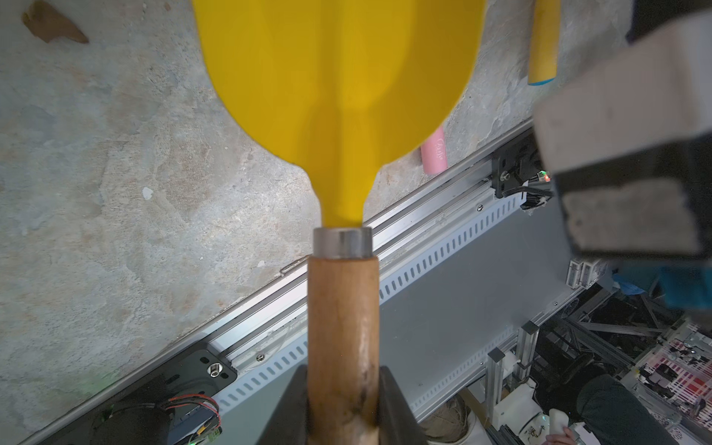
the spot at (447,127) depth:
0.284 meters
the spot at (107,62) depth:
0.153 meters
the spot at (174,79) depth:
0.170 meters
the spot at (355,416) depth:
0.065 meters
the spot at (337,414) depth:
0.065 meters
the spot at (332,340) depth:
0.065 meters
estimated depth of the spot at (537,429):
0.699 meters
